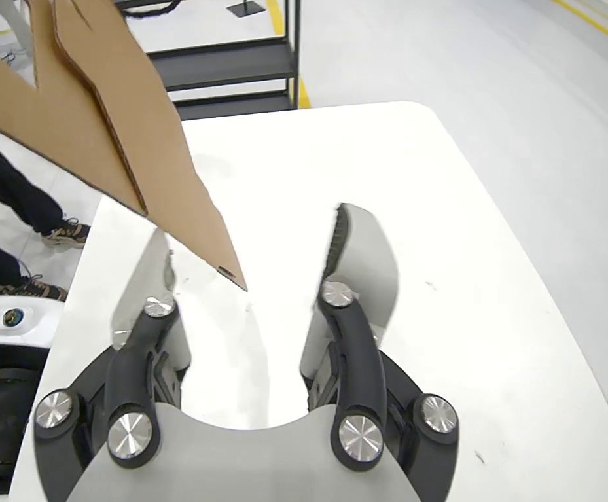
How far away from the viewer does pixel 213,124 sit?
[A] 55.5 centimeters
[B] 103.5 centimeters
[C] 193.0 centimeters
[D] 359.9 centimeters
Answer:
A
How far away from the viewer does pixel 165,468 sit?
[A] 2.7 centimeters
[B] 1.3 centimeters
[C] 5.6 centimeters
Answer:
C
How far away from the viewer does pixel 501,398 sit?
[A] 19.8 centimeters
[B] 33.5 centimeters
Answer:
B
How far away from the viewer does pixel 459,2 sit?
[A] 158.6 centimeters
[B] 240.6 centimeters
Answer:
B
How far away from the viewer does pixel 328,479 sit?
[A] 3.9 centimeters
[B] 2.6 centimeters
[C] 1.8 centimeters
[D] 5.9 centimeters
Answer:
D
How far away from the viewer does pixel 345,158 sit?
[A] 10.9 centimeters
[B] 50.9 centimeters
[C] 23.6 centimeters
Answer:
B
